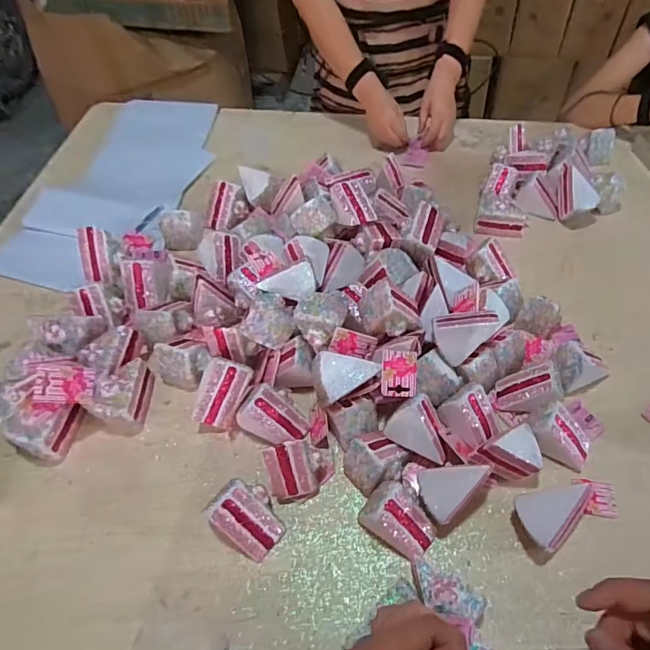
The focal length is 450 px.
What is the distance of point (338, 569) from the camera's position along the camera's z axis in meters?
0.501

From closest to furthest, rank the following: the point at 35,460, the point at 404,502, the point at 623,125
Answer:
1. the point at 404,502
2. the point at 35,460
3. the point at 623,125

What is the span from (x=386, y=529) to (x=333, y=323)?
26.6 centimetres

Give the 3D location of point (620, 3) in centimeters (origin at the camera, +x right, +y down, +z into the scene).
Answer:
(118.8, -126.5, 175.5)

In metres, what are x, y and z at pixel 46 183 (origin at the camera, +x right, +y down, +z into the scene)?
(-0.517, -0.258, 1.003)

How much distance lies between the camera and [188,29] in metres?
2.000

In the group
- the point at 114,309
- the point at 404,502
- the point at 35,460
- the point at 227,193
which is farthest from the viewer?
the point at 227,193

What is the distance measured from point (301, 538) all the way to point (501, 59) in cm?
220.6

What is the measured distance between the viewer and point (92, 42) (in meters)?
1.954

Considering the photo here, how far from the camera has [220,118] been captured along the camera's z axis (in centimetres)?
111.3

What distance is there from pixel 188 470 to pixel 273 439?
112 mm

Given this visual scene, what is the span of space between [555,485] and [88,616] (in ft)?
1.871

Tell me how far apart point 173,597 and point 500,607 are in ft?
1.216

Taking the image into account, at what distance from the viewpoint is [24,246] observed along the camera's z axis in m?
0.889

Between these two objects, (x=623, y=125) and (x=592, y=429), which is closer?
(x=592, y=429)

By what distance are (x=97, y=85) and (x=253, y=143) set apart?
4.446ft

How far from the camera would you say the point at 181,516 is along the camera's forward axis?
0.558m

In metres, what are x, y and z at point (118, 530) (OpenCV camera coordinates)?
(-0.241, 0.251, 0.560)

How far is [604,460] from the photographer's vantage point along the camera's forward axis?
1.805ft

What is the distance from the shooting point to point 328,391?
55.6 cm

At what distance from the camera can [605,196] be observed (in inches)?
32.47

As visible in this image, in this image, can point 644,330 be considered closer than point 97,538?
No

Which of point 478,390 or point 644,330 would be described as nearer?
point 478,390
